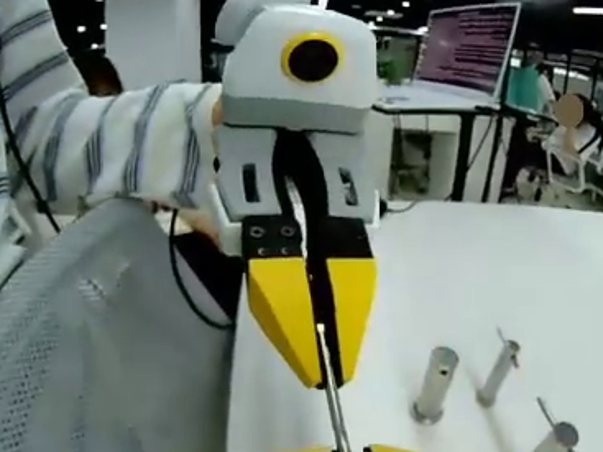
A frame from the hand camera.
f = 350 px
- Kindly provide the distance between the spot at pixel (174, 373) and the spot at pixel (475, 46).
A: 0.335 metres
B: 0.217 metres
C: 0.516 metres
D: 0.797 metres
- D
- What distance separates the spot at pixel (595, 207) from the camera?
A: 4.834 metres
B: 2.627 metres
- B
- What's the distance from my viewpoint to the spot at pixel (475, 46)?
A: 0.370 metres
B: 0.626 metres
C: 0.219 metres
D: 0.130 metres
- B
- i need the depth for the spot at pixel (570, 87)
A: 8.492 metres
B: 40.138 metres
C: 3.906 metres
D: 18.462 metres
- C
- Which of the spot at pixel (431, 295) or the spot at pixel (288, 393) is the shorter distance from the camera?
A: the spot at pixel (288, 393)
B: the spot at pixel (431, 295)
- A
